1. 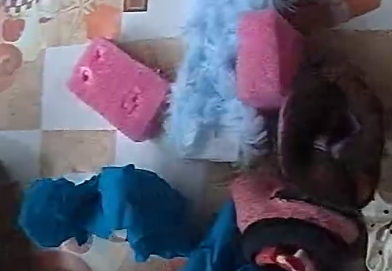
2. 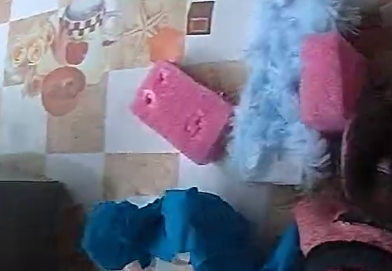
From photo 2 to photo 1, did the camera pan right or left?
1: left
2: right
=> 2: right
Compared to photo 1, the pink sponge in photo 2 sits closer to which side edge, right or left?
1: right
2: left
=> 1: right
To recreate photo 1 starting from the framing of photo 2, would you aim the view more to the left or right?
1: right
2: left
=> 1: right
